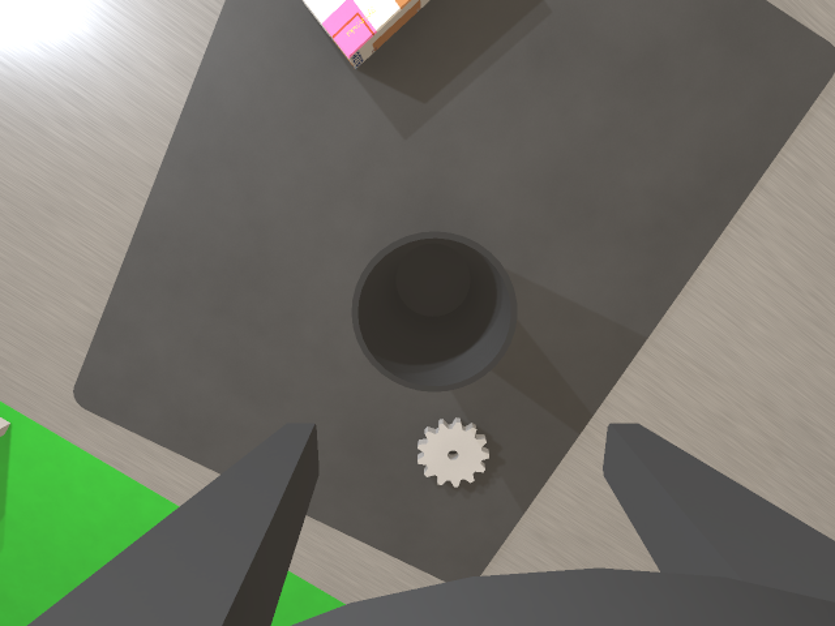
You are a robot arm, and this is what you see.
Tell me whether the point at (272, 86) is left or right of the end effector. left
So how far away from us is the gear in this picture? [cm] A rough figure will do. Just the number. 33
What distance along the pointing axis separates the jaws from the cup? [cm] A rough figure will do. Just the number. 20
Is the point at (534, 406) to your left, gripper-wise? no
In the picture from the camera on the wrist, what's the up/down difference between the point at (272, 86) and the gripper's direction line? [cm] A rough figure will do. up 11
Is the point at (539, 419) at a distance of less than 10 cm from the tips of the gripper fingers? no
